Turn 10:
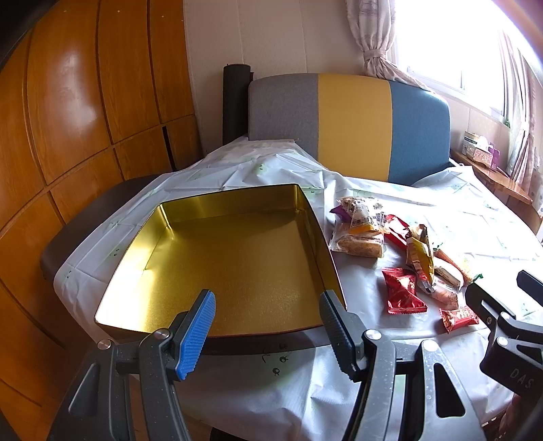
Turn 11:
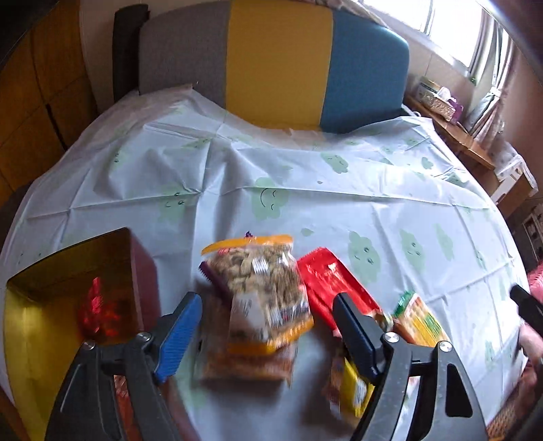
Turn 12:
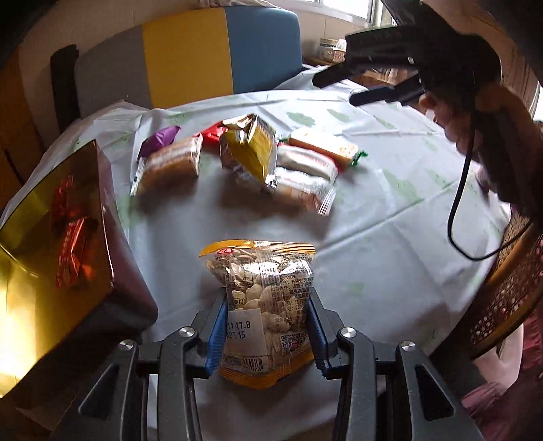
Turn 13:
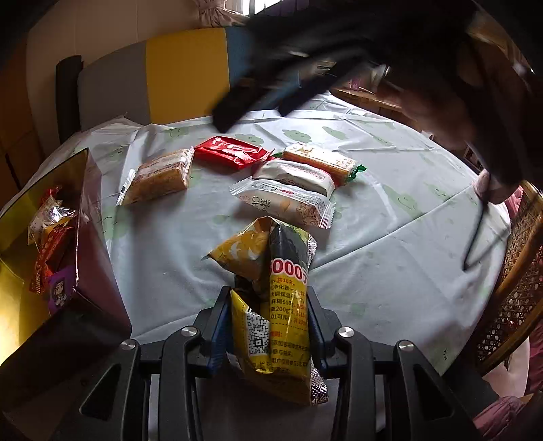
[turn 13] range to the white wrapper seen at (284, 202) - 16.6 centimeters
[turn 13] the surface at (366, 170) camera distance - 26.1 centimeters
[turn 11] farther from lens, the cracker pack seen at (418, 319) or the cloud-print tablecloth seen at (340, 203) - the cloud-print tablecloth
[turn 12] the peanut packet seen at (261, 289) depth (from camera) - 10.6 centimeters
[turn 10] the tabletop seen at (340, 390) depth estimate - 14.8 centimeters
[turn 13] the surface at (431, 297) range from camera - 12.5 centimeters
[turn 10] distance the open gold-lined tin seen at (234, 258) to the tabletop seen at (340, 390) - 22.4 centimeters
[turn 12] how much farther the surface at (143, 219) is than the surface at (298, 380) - 7.1 centimeters
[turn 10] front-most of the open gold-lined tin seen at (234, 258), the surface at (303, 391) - the surface at (303, 391)
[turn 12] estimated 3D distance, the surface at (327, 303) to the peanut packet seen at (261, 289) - 5.8 centimeters
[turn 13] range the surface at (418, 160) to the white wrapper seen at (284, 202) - 38.1 centimeters
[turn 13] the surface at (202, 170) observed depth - 22.5 centimeters
